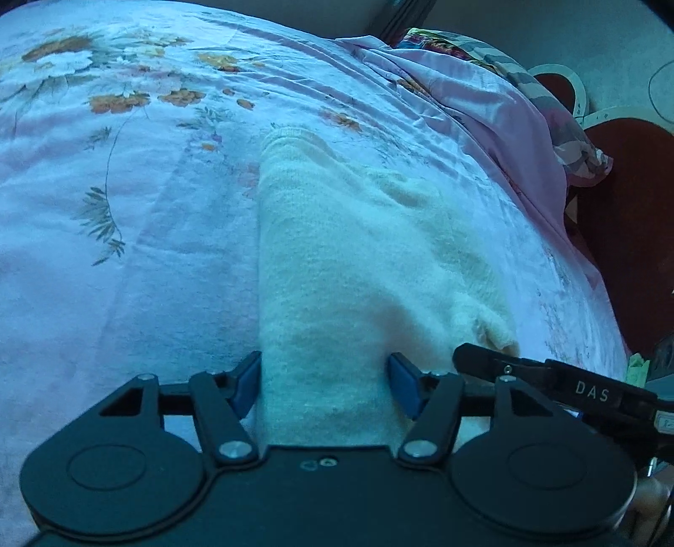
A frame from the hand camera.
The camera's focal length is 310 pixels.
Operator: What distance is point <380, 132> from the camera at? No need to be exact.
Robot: around 0.39 m
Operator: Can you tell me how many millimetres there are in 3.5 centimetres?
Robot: 35 millimetres
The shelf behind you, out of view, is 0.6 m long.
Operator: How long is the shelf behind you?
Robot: 0.6 m
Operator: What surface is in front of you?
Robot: It is a broad, soft surface covered with a sheet, like a bed.
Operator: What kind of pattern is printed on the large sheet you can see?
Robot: Flowers and leaves
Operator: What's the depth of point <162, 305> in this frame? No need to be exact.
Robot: around 0.14 m
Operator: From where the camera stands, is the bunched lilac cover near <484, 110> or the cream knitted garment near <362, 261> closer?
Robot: the cream knitted garment
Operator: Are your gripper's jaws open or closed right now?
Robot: Open
